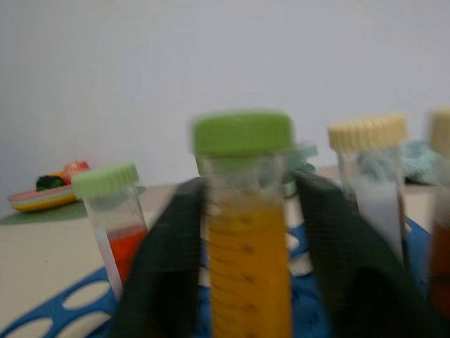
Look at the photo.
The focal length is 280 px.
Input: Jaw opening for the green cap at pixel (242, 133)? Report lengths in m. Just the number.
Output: 0.013
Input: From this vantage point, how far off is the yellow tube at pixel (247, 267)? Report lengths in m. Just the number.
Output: 0.089
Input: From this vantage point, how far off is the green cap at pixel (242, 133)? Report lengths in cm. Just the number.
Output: 8.3
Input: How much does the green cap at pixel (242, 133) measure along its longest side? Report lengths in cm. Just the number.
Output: 3.2
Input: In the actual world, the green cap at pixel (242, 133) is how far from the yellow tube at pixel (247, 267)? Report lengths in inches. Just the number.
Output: 1.7
